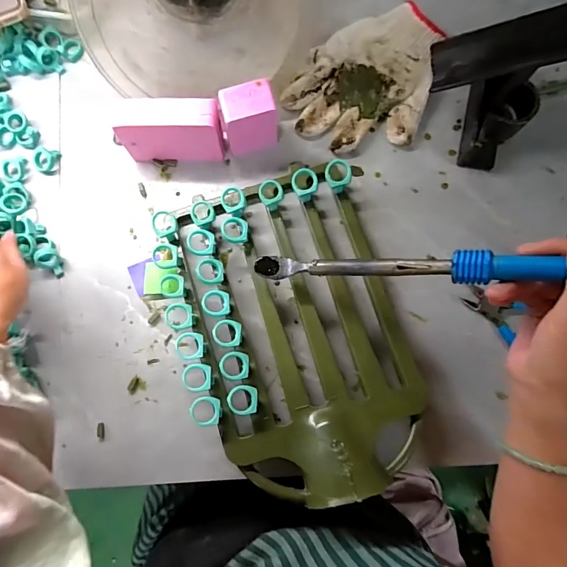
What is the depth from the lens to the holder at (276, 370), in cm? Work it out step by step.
Edges: (252, 186), (350, 503)
True span across the line of sight ≈ 32.6 cm
Span in the image = √((350 - 252)² + (503 - 186)²) = 332 px
Focal length ≈ 400 px
Depth = focal length × true span / span in the image = 400 × 32.6 / 332 = 39.3 cm
